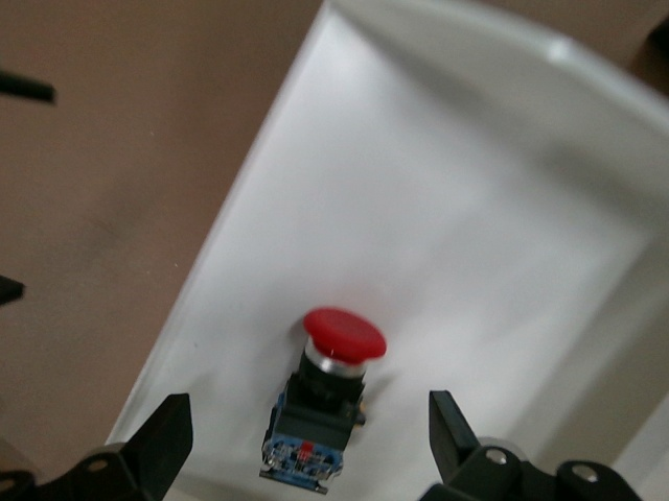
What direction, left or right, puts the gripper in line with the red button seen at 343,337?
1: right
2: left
1
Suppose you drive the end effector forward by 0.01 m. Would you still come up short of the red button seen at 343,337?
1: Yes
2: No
1
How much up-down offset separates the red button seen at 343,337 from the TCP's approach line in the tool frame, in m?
0.018 m up
